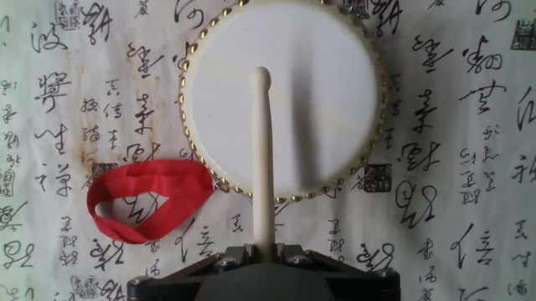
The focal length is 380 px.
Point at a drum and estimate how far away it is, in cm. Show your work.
Location: (300, 38)
Opposite edges: (178, 101), (387, 101)
Span in pixels = 387 − 178 = 209 px
Physical span ≈ 16.3 cm
Depth = focal length × physical span ÷ span in pixels = 380 × 16.3 ÷ 209 = 29.6 cm
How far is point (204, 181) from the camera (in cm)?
40.5
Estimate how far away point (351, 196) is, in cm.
40.7
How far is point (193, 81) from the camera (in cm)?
29.1
